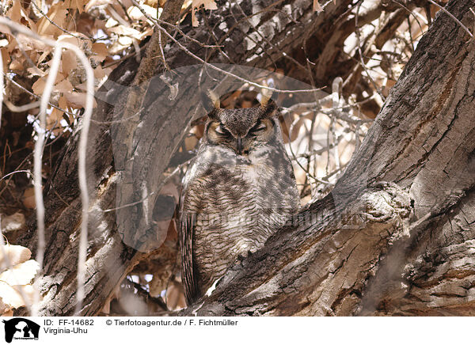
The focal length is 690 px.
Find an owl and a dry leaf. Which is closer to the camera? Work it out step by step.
Owl: at (233, 192), depth ≈ 134.0 cm
Dry leaf: at (77, 99), depth ≈ 116.1 cm
Comparison: 116.1 < 134.0
Answer: dry leaf
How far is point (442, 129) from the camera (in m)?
1.04
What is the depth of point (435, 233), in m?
1.03
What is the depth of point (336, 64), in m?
1.73
